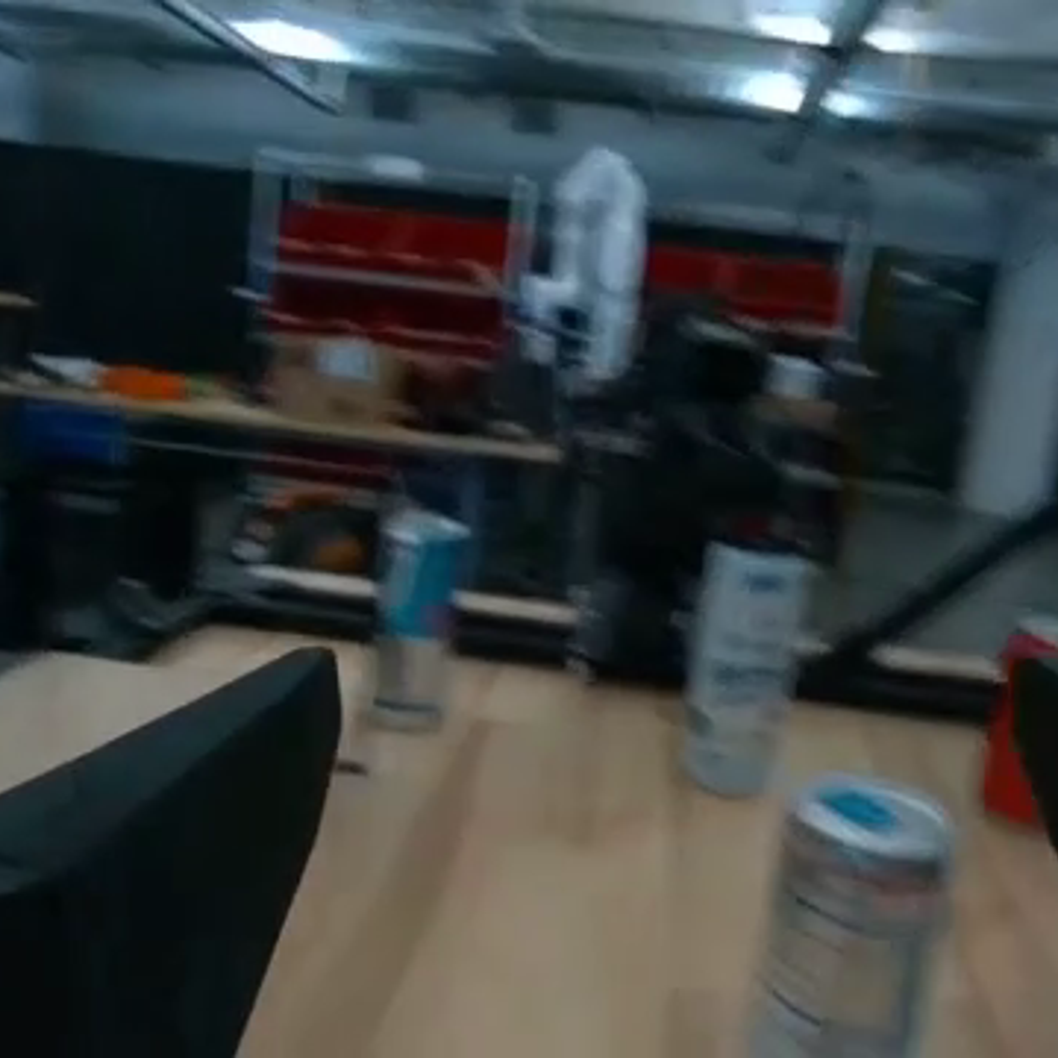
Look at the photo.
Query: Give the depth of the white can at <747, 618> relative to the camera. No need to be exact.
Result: Somewhere near 0.56 m.
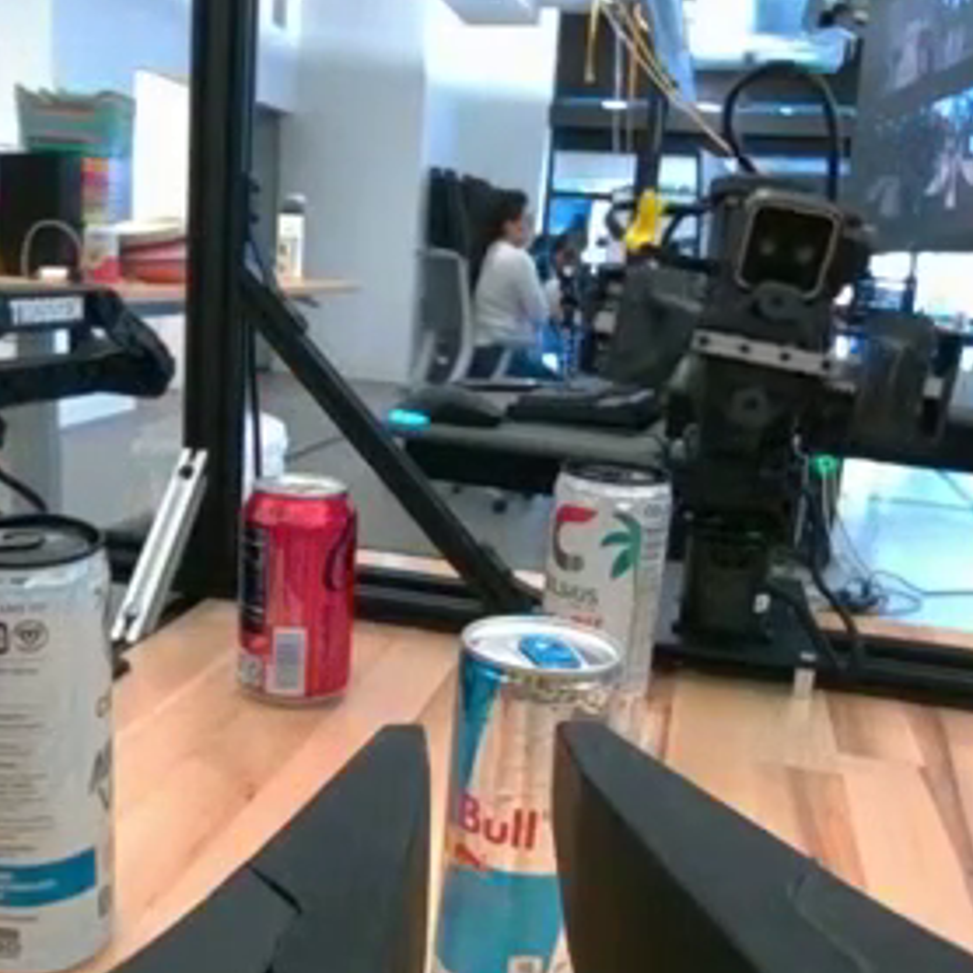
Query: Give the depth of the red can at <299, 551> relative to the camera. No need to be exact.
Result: Somewhere near 0.60 m.
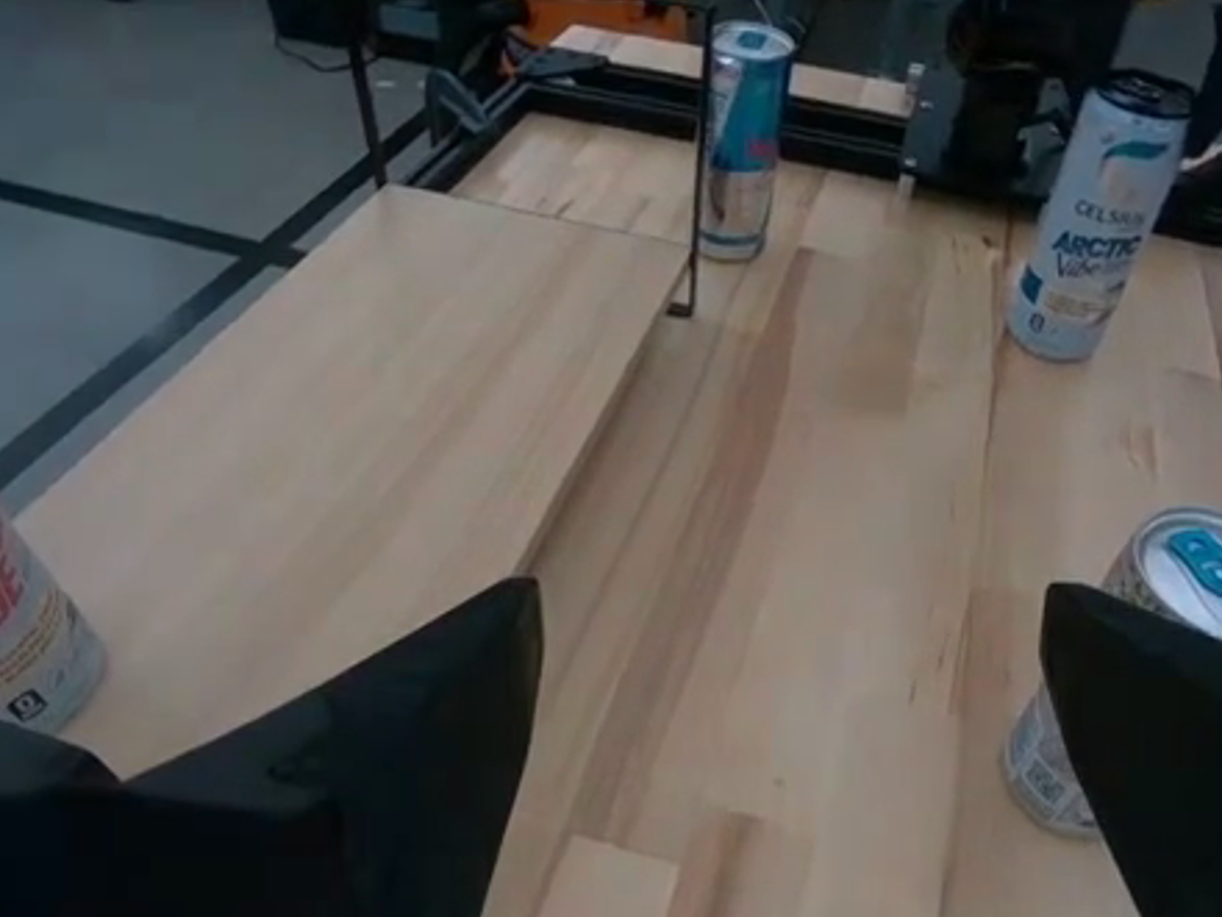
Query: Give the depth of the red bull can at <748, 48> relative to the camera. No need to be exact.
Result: Somewhere near 0.52 m.
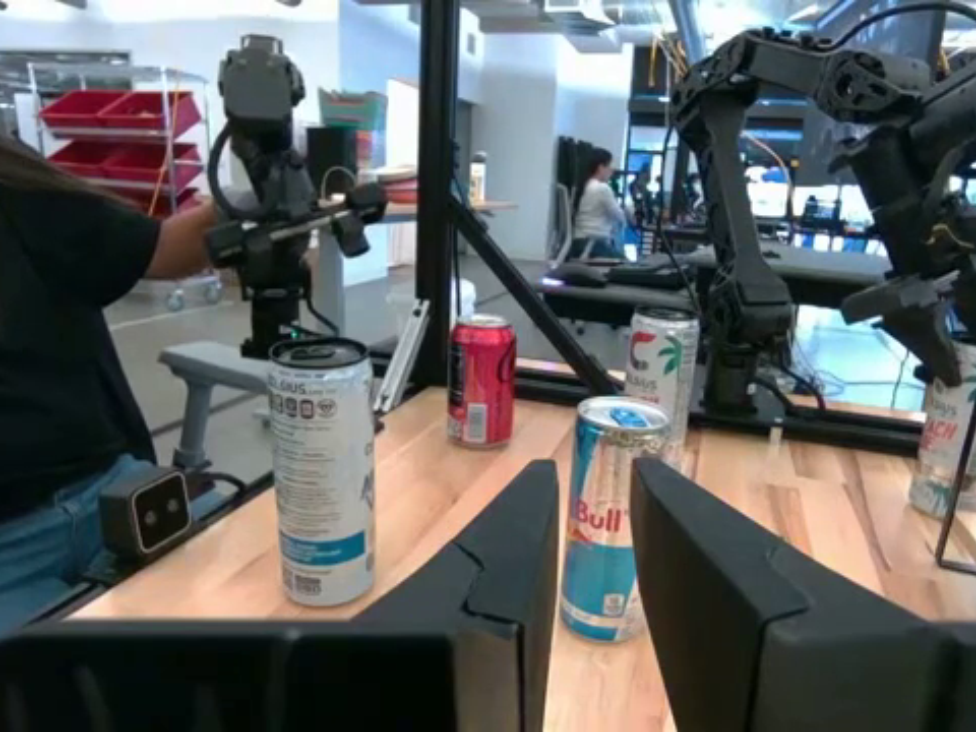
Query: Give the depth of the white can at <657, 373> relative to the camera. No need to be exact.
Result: Somewhere near 0.54 m.
